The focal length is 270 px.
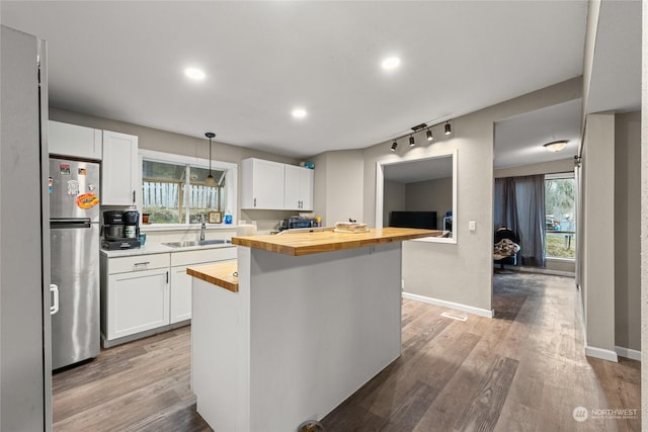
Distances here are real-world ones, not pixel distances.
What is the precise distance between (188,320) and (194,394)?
146 cm

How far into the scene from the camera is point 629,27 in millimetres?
1330

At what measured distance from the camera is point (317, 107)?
3068 mm

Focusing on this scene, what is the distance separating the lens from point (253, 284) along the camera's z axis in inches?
50.7

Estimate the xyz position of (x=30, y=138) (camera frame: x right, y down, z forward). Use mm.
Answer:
(-801, -213, 745)

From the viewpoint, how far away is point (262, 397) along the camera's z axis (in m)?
1.36

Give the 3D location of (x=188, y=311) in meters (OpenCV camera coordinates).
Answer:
(-1.51, 1.06, 3.05)

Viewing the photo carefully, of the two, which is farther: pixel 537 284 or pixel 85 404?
pixel 537 284

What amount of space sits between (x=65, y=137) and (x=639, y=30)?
4.09 metres

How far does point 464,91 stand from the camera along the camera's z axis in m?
2.80

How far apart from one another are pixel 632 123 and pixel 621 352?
2.03 metres

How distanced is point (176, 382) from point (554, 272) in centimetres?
701

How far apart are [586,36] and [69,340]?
4668 mm

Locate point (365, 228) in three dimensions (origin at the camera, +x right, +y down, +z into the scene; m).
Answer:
(0.28, 0.08, 1.85)

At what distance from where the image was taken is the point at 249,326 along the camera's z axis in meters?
1.29

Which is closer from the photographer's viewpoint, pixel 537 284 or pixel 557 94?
pixel 557 94

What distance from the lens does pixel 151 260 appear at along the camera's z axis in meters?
2.77

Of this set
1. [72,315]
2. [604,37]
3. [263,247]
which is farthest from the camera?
[72,315]

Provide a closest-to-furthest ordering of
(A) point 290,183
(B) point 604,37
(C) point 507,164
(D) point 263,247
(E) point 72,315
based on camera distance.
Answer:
(D) point 263,247
(B) point 604,37
(E) point 72,315
(A) point 290,183
(C) point 507,164

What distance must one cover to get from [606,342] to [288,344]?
2.86 m

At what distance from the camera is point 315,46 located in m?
1.99

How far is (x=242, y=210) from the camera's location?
4.50m

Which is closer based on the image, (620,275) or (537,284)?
(620,275)
